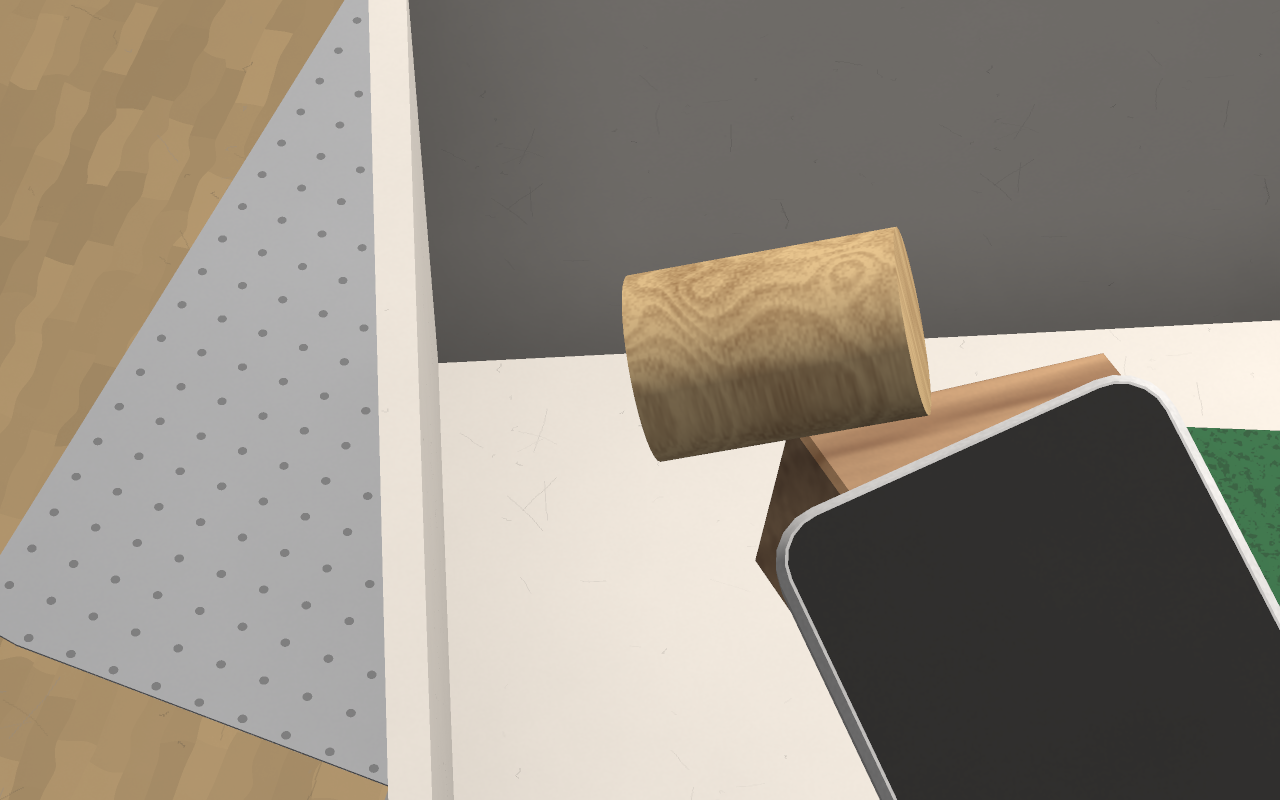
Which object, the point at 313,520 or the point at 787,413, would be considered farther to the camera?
the point at 313,520

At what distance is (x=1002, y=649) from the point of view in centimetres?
60.5

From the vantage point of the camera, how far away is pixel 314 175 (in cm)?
77.7

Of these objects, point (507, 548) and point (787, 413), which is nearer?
point (787, 413)

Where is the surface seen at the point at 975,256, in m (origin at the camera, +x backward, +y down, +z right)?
(-0.728, -0.027, 0.063)

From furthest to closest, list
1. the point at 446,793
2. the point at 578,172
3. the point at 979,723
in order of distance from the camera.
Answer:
1. the point at 578,172
2. the point at 446,793
3. the point at 979,723

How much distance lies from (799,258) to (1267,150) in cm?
12.4

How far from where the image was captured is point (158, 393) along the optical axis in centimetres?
74.6

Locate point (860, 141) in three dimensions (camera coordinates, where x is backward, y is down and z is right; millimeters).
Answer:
(-698, -47, 40)

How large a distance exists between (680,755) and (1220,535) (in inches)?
5.07

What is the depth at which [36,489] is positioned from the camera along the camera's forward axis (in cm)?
146.1

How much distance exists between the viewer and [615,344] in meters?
0.745

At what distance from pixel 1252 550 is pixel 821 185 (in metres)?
0.103

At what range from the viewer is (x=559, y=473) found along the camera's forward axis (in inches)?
28.80

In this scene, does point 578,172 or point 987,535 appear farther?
point 578,172

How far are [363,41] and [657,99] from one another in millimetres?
128

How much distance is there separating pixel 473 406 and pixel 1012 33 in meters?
0.133

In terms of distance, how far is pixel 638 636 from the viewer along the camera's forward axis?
71.1 centimetres

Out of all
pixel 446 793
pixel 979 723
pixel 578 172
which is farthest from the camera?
pixel 578 172

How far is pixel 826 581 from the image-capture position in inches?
24.06

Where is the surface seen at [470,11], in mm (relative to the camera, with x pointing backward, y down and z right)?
(-663, -66, -29)

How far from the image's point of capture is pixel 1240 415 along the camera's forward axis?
0.738 m

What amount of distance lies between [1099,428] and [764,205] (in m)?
0.116
